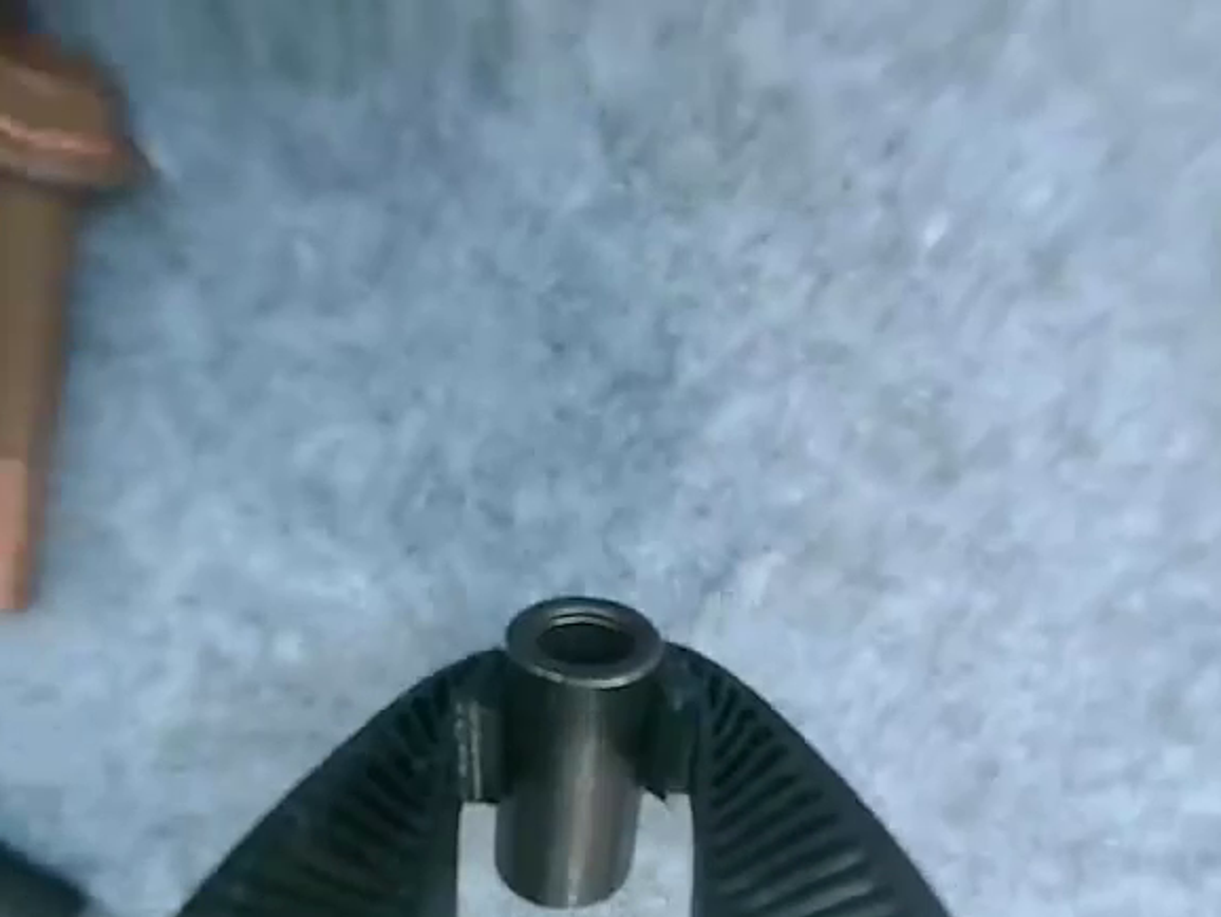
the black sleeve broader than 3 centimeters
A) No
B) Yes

A

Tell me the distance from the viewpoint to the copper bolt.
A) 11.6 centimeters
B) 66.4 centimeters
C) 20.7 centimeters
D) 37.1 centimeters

A

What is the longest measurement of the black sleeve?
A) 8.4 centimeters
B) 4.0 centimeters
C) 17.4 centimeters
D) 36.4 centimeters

B

